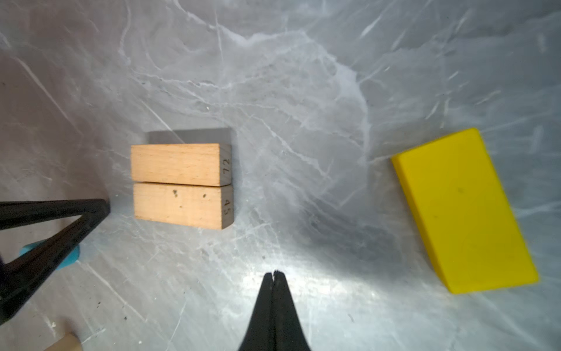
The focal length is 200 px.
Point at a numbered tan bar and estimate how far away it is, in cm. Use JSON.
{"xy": [174, 163], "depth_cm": 12.9}
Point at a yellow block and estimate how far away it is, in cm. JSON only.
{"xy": [448, 179], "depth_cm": 8.2}
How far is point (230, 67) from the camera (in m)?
0.13
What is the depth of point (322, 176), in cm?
11.3
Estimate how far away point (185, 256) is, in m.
0.15
